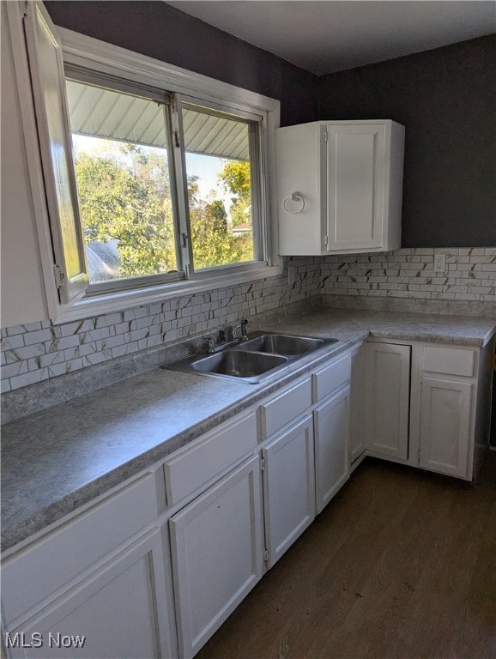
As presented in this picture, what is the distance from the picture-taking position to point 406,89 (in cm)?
280

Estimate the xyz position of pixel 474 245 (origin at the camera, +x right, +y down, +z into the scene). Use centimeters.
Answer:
(138, -51, 276)

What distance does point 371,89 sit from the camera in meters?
2.92

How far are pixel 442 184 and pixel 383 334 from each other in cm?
106

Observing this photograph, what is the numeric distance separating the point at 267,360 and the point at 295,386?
1.15 feet

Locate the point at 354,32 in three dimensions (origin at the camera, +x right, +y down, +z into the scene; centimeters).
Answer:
(56, -157, 238)

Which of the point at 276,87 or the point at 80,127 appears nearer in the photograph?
the point at 80,127

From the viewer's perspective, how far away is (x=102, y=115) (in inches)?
71.6

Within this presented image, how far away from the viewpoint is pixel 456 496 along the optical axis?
245 cm

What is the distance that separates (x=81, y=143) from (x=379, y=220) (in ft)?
5.61

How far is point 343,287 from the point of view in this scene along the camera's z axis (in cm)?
324

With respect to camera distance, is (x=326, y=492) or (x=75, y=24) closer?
(x=75, y=24)

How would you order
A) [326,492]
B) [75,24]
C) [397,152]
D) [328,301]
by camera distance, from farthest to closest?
1. [328,301]
2. [397,152]
3. [326,492]
4. [75,24]

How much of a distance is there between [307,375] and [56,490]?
120 centimetres

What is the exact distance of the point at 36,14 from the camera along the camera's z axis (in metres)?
1.05

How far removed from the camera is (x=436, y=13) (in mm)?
2201

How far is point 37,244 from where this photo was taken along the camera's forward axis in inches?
42.4

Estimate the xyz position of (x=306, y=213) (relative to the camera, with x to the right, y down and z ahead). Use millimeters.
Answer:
(342, -677, 2627)

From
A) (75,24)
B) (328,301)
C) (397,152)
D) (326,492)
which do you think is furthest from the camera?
(328,301)

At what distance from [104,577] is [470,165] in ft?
9.19

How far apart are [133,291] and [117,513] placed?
995mm

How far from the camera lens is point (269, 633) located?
169cm
